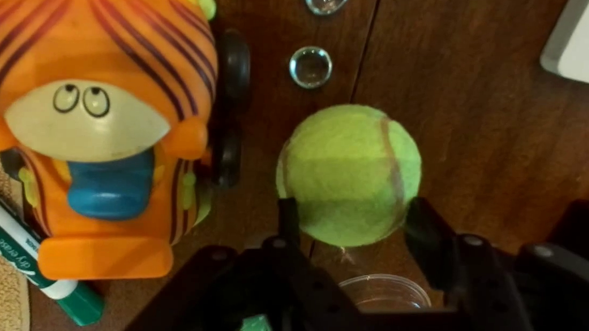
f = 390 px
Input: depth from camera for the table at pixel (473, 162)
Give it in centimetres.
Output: Roughly 22 cm from the viewpoint.
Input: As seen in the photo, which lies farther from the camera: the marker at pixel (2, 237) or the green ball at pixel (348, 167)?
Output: That would be the marker.
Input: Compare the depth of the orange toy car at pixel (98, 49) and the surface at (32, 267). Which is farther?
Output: The surface at (32, 267) is further.
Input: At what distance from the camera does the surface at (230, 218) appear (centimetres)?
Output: It's about 22 cm away.
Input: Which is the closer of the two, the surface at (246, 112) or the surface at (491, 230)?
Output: The surface at (246, 112).
